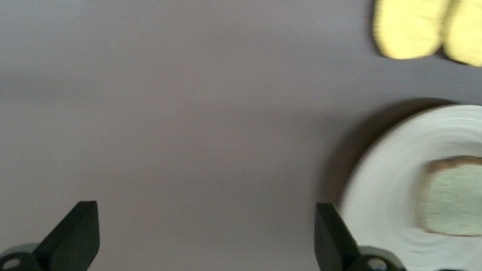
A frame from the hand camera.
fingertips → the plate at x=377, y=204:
387 mm
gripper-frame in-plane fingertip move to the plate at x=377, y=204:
right 203 mm / down 121 mm
